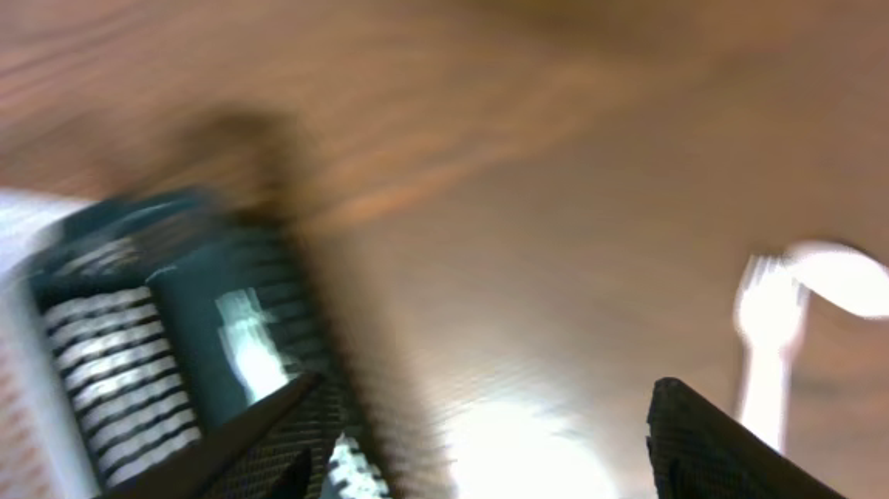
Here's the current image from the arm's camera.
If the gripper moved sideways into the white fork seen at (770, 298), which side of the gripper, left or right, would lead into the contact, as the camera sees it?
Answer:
right
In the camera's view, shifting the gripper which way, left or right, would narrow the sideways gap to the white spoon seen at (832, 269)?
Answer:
right
